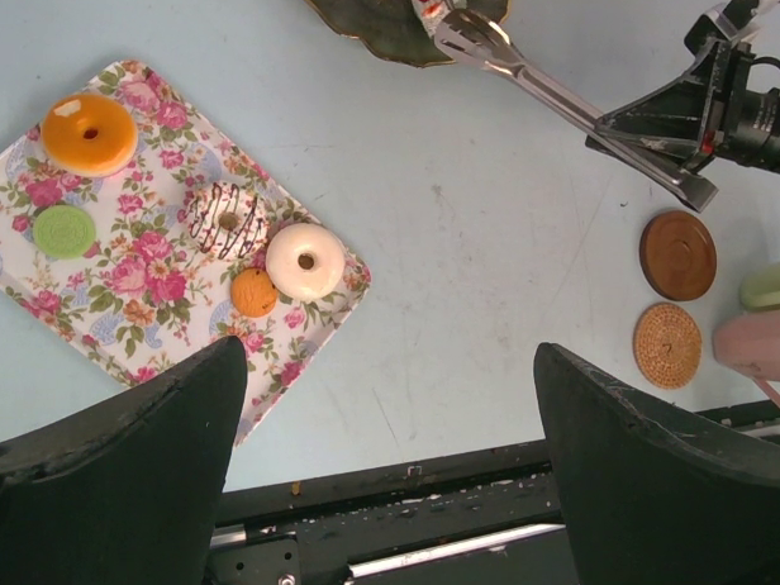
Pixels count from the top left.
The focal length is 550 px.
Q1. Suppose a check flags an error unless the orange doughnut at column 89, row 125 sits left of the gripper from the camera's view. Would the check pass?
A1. yes

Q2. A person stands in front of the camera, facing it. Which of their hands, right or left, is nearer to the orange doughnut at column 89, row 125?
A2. right

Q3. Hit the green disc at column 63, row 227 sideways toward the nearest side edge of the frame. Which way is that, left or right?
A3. left

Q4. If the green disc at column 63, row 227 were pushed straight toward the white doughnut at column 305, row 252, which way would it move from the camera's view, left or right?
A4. right

